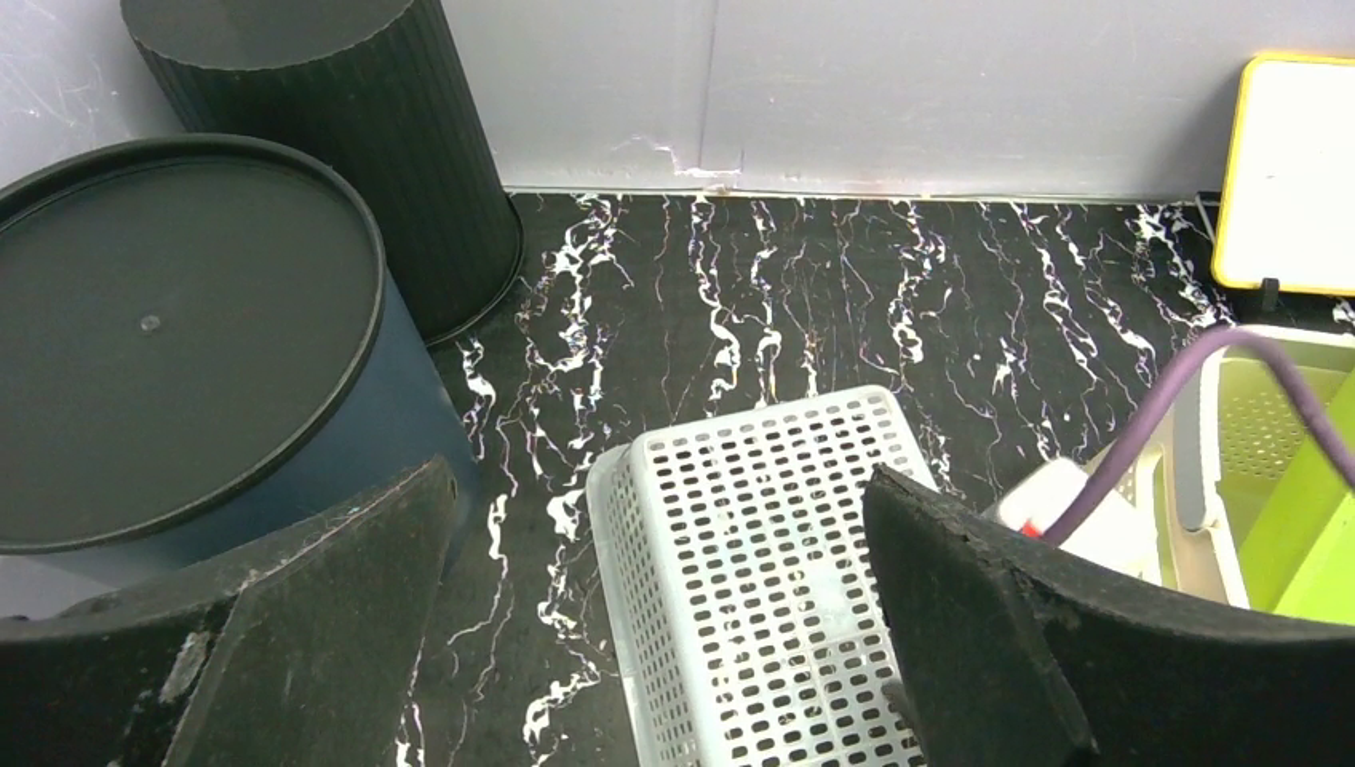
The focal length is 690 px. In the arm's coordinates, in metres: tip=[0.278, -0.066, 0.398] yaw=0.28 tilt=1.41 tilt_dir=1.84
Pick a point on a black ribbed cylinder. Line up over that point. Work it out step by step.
Black ribbed cylinder: pixel (326, 75)
Spot straight below the gripper: (639, 696)
Error right in the picture ~ -0.193 m
Error up in the picture ~ 0.305 m
Picture right, in the arm's axes = (cos(yaw), sin(yaw)) = (cos(0.28), sin(0.28)) = (0.961, 0.276)
Picture up, in the arm's axes = (-sin(yaw), cos(yaw)) = (-0.276, 0.961)
Move = error right * picture right + error up * picture up = -0.193 * (0.961, 0.276) + 0.305 * (-0.276, 0.961) = (-0.270, 0.240) m
Target = tip + move = (0.278, -0.066) + (-0.270, 0.240) = (0.008, 0.174) m
Length of the move = sqrt((-0.270)**2 + 0.240**2) = 0.361 m
Already lined up (within 0.02 m)? 0.361 >= 0.02, so no
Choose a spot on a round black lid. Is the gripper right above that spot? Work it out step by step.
Round black lid: pixel (190, 243)
Spot straight below the gripper: (639, 696)
Error right in the picture ~ -0.237 m
Error up in the picture ~ 0.185 m
Picture right, in the arm's axes = (cos(yaw), sin(yaw)) = (cos(0.28), sin(0.28)) = (0.961, 0.276)
Picture up, in the arm's axes = (-sin(yaw), cos(yaw)) = (-0.276, 0.961)
Move = error right * picture right + error up * picture up = -0.237 * (0.961, 0.276) + 0.185 * (-0.276, 0.961) = (-0.279, 0.112) m
Target = tip + move = (0.278, -0.066) + (-0.279, 0.112) = (-0.001, 0.046) m
Length of the move = sqrt((-0.279)**2 + 0.112**2) = 0.301 m
Lined up (within 0.02 m)? 0.301 >= 0.02, so no
